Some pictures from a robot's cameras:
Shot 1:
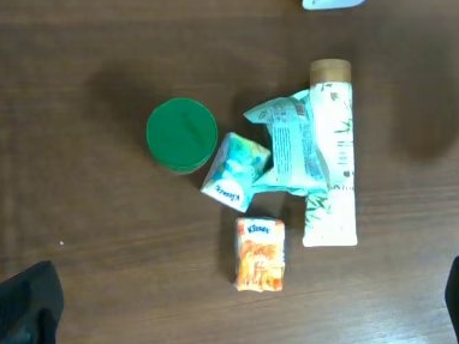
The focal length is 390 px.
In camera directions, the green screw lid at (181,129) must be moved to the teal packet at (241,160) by 2.1 in right, 1.2 in down and 2.2 in forward.
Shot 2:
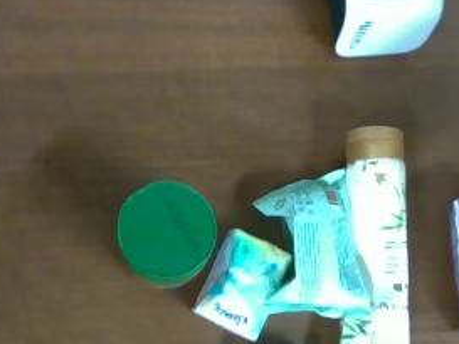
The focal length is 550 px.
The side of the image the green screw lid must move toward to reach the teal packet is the right.
